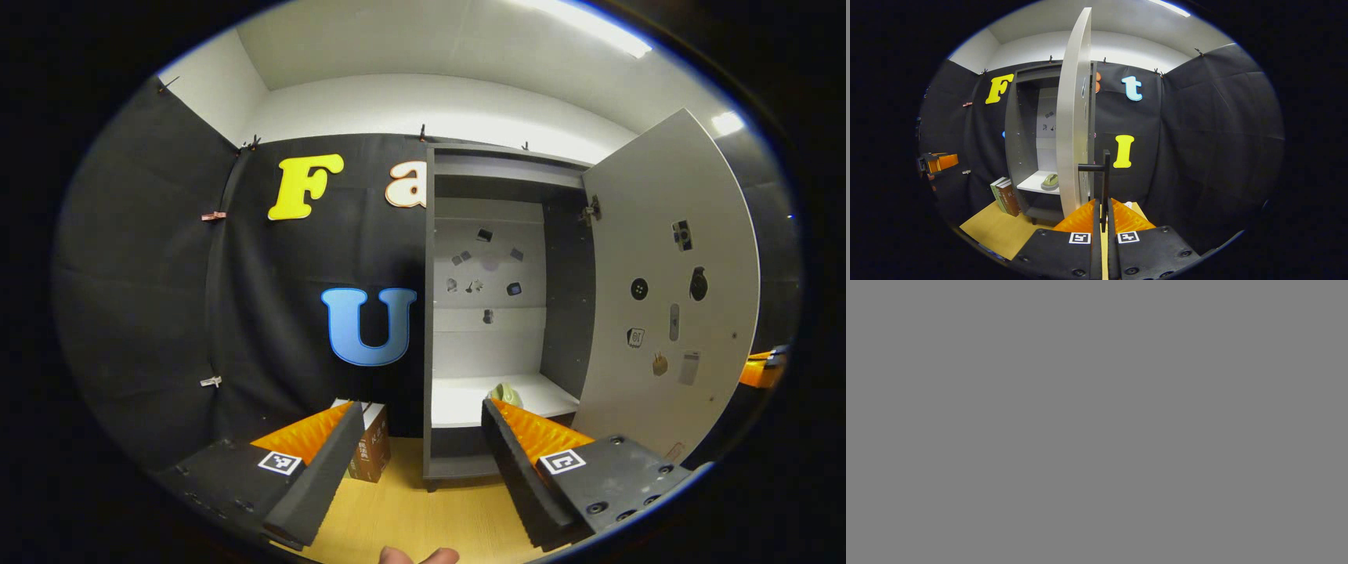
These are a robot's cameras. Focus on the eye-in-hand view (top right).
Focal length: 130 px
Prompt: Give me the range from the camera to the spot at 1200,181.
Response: Approximately 14.0 inches.

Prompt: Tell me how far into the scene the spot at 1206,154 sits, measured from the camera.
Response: 13.8 inches.

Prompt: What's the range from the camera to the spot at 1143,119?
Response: I'd estimate 25.5 inches.

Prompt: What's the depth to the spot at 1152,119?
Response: Depth: 25.7 inches.

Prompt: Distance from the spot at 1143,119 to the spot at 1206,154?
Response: roughly 15.6 inches

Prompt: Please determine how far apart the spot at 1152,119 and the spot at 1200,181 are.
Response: That's roughly 17.8 inches.

